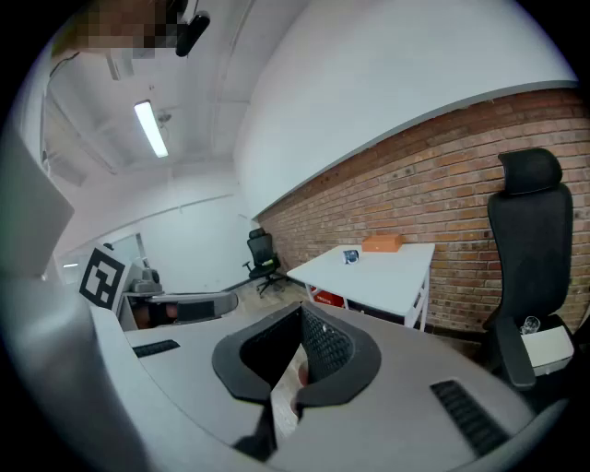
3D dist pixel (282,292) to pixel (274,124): 2381 millimeters
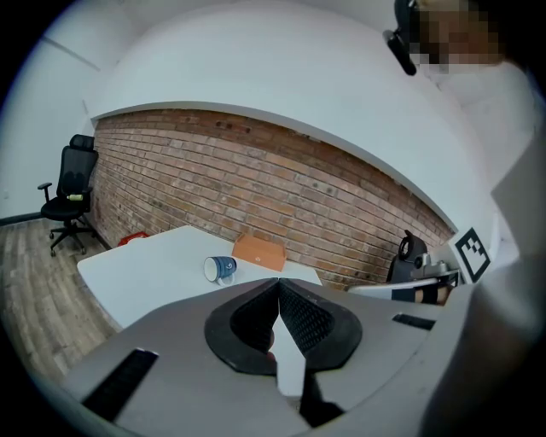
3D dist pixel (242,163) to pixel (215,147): 194 millimeters
